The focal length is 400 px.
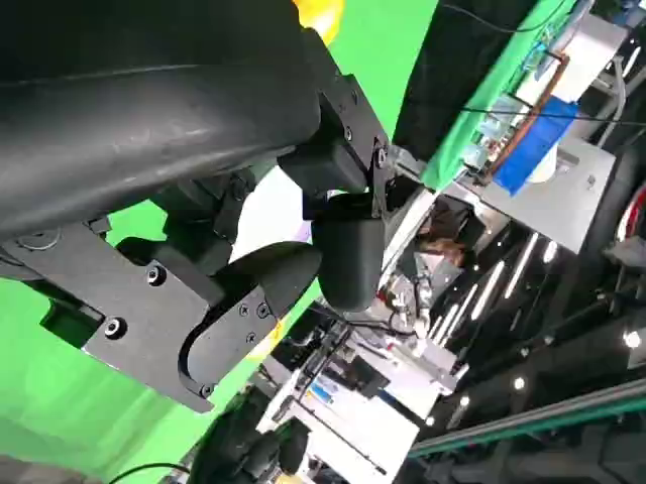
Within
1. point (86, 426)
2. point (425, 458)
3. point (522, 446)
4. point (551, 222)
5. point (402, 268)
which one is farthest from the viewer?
point (425, 458)

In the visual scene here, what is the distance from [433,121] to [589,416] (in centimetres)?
284.6

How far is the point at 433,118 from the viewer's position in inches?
36.10

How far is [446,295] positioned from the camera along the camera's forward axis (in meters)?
5.32

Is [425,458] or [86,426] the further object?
[425,458]

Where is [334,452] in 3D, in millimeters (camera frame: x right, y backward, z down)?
(55, -3569, 1894)

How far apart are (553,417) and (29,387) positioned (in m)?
3.62

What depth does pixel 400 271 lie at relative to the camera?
251.8cm

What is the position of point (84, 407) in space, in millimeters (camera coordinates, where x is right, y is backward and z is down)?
(-186, -300, 126)

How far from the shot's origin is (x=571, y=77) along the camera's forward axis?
1461 millimetres

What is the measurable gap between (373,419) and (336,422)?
1.149ft

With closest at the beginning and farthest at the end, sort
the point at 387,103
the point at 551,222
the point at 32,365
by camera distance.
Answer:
the point at 32,365, the point at 387,103, the point at 551,222

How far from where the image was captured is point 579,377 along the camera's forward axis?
323.0cm

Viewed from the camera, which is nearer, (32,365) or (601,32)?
(32,365)

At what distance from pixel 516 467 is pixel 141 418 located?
12.220ft

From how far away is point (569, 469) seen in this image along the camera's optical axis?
106.99 inches

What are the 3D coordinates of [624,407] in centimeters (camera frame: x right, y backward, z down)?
(188.1, -249.9, 105.1)

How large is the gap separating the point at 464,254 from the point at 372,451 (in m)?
2.02

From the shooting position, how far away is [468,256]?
10.307 ft

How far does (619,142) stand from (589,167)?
2953 mm

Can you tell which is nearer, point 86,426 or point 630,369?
point 86,426

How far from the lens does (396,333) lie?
8.158 ft

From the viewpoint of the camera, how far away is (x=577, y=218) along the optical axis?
4.305 ft
